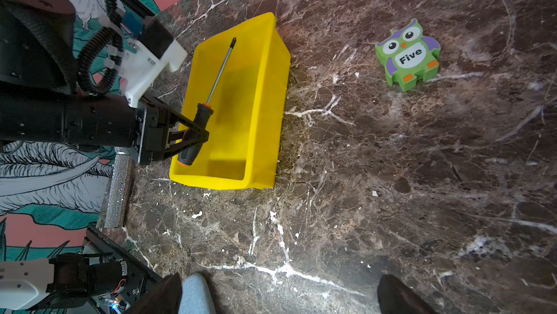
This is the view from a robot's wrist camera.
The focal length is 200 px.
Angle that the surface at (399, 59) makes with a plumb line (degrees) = 89 deg
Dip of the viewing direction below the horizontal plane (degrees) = 56 deg
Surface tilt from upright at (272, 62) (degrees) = 4 deg
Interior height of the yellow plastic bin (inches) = 3 inches
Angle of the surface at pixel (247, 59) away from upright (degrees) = 9 deg
